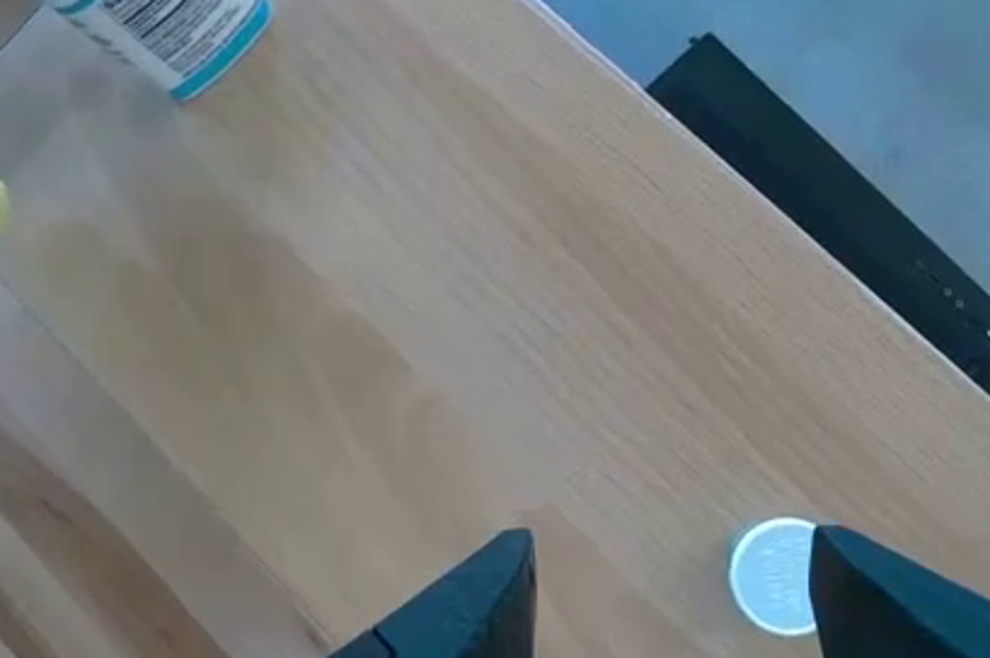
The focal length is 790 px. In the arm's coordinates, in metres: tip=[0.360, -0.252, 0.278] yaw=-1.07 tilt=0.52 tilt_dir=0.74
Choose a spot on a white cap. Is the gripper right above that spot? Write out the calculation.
White cap: at (770, 557)
Spot straight below the gripper: (704, 549)
Error right in the image ≈ 0.017 m
Error up in the image ≈ -0.001 m
Image right, in the arm's axes = (cos(yaw), sin(yaw)) = (cos(-1.07), sin(-1.07)) = (0.480, -0.877)
Image up, in the arm's axes = (-sin(yaw), cos(yaw)) = (0.877, 0.480)
Move = error right × image right + error up × image up = 0.017 × (0.480, -0.877) + (-0.001) × (0.877, 0.480) = (0.007, -0.015) m
Target = tip + move = (0.360, -0.252) + (0.007, -0.015) = (0.367, -0.267) m
Length of the move = √(0.007² + (-0.015)²) = 0.017 m
Lined up (within 0.02 m)? 0.017 < 0.02, so yes
